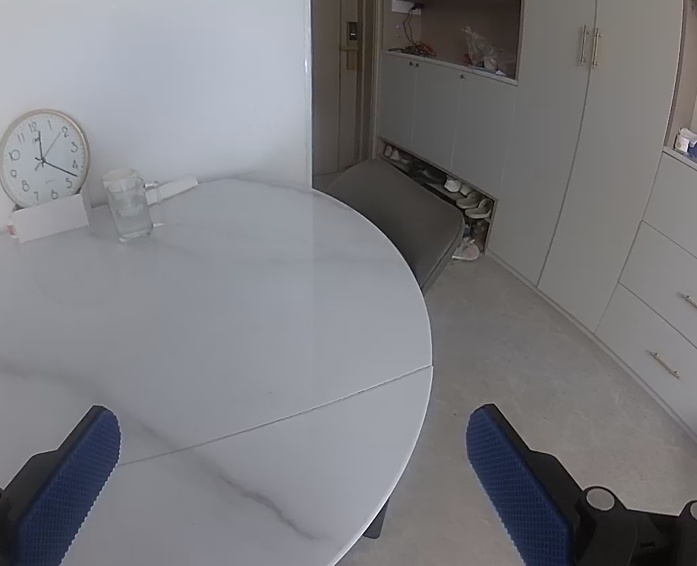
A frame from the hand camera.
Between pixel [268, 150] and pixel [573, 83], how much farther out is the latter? 35 cm
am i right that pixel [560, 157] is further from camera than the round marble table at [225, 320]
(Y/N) Y
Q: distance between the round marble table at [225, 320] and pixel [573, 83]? 173 cm
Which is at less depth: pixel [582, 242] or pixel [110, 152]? pixel [110, 152]
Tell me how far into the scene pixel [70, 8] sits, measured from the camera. 66 cm
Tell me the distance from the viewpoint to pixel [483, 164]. 216 cm
